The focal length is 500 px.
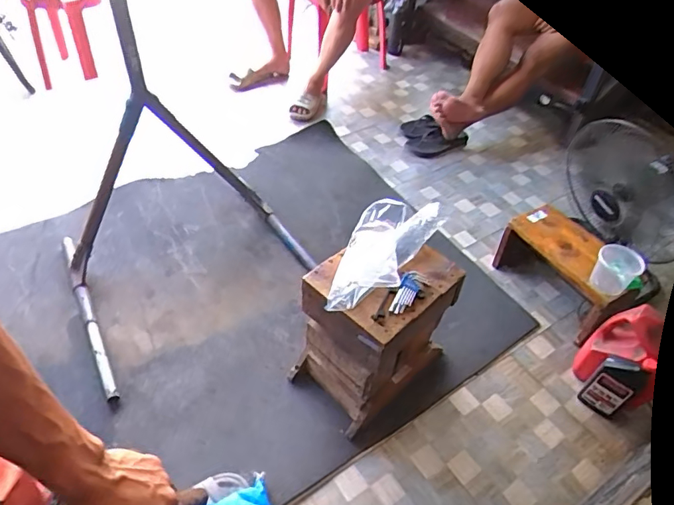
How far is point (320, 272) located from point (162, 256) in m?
0.83

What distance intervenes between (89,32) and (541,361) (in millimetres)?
2410

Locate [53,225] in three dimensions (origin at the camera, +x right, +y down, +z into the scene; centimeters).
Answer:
(-100.4, -9.5, 178.3)

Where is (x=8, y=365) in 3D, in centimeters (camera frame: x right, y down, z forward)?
(-26.0, 9.0, 39.9)

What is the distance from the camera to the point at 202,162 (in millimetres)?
1987

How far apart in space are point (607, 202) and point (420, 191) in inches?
30.20

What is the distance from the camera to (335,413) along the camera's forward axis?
1.38 m

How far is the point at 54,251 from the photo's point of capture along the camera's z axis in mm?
1699

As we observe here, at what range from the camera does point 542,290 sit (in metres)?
1.73

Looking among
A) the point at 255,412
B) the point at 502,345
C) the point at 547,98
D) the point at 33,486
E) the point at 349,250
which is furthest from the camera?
the point at 547,98

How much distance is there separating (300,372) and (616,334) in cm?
88.0

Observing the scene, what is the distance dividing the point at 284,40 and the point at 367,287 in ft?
6.37

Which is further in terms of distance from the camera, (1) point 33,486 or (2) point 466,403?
(2) point 466,403

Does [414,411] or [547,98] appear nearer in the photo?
[414,411]

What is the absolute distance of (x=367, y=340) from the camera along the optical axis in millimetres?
1111

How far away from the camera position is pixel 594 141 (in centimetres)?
166.4

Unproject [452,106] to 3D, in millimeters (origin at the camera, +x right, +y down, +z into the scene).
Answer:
(493, -623, 2144)

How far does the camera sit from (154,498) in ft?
1.69

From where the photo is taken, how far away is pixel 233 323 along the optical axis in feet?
5.39

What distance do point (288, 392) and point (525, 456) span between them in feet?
2.18

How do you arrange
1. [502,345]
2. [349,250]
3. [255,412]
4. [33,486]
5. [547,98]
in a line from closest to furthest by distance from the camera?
[33,486] < [349,250] < [255,412] < [502,345] < [547,98]

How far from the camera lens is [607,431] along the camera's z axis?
139.1 cm

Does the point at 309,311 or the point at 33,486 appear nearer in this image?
the point at 33,486
